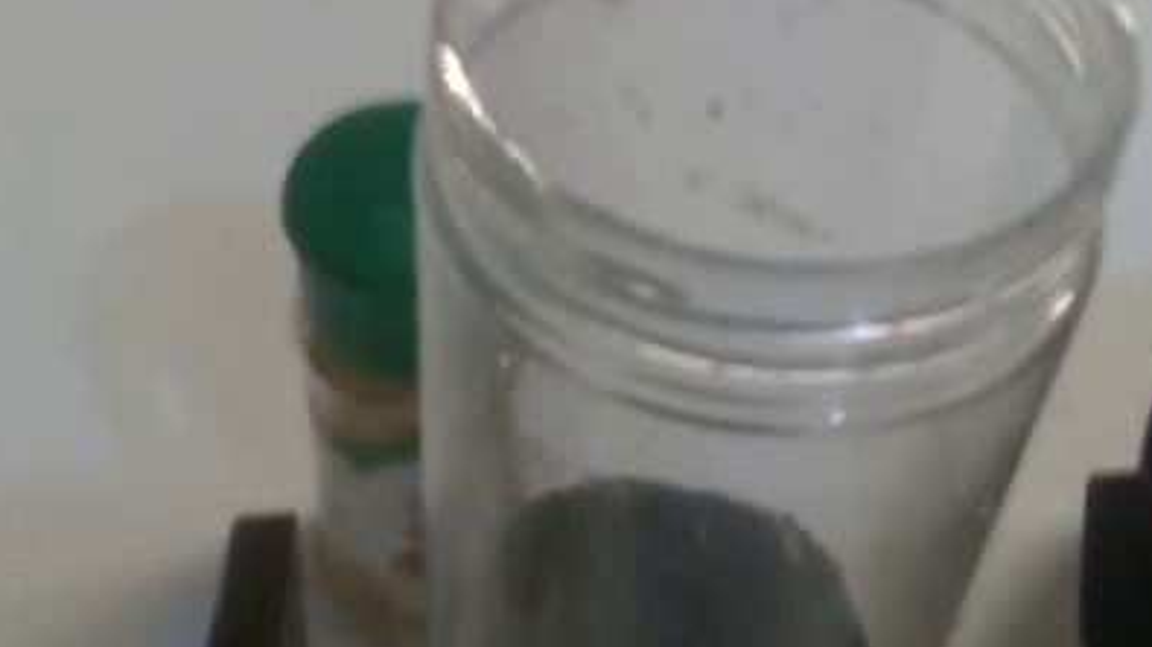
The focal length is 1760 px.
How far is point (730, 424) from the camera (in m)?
0.152
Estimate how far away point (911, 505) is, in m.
0.165
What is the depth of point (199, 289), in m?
0.364
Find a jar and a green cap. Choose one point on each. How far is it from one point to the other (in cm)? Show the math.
Jar: pixel (780, 91), depth ≈ 18.9 cm
Green cap: pixel (351, 170), depth ≈ 25.0 cm
Offset across the image ≈ 4.7 cm
Depth offset = 25.0 - 18.9 = 6.1 cm
Straight-line distance = √(offset across the image² + depth offset²) = √(4.7² + 6.1²) = 7.7 cm
